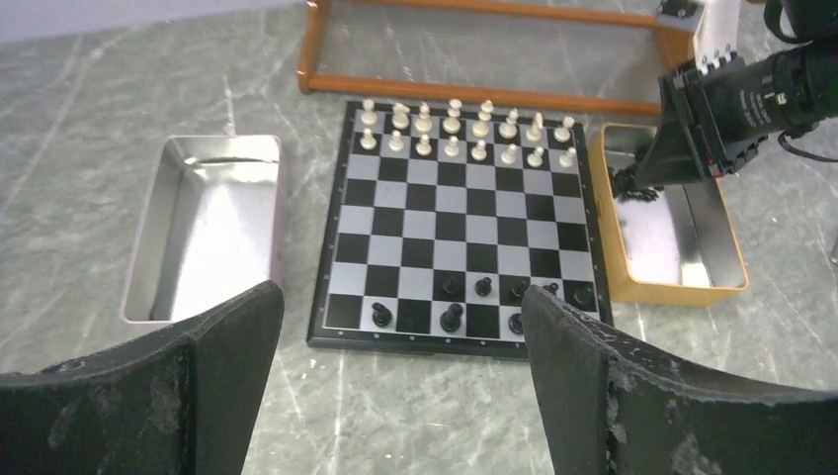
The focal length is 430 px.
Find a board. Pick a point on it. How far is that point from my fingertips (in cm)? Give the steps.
Where the fingertips would meet: pixel (400, 290), depth ≈ 14.9 cm
Board: pixel (441, 218), depth ≈ 43.6 cm
Ahead = object depth - fingertip depth = 43.6 - 14.9 = 28.7 cm
Right of the fingertips ≈ 3.0 cm
Down from the fingertips ≈ -4.0 cm
Total distance = √(ahead² + right² + down²) = √(28.7² + 3.0² + (-4.0)²) = 29.1 cm
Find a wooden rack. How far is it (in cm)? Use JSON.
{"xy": [673, 40], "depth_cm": 57.3}
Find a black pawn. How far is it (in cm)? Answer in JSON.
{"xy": [452, 316], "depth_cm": 35.7}
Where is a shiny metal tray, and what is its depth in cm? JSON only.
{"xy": [210, 233], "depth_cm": 42.9}
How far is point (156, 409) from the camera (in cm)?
7.8
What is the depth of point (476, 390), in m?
0.379
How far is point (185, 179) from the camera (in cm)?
45.3
